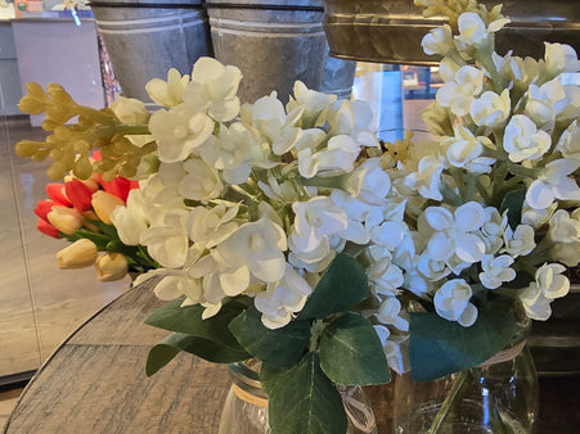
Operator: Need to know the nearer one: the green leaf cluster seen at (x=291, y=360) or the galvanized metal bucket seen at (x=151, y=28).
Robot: green leaf cluster
